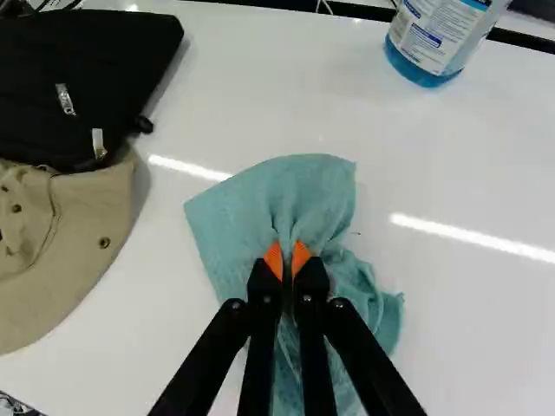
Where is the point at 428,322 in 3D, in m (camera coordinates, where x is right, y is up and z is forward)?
(0.135, -0.100, 0.192)

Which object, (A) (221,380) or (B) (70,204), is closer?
(A) (221,380)

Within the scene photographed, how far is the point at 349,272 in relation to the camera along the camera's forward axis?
179mm

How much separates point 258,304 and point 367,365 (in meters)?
0.062

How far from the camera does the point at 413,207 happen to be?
22.7cm

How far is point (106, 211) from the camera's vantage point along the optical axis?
8.81 inches

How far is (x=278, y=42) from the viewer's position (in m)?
0.313

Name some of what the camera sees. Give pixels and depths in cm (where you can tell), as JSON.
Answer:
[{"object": "tan brimmed hat", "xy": [70, 260], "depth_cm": 21.6}, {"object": "black zipped case", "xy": [79, 82], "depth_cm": 24.0}, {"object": "green towel", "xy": [303, 194]}]

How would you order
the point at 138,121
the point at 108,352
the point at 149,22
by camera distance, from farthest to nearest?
1. the point at 149,22
2. the point at 138,121
3. the point at 108,352

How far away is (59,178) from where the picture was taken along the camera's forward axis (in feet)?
0.690

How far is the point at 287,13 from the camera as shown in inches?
13.11

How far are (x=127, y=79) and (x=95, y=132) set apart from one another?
0.089m

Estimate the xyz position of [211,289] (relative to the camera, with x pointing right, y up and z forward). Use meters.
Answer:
(-0.074, -0.074, 0.207)

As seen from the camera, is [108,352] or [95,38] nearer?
[108,352]

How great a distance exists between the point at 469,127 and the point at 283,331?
0.323m

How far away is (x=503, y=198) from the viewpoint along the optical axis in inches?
8.89

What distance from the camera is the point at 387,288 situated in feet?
0.664

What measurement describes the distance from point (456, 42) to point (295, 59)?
0.196m
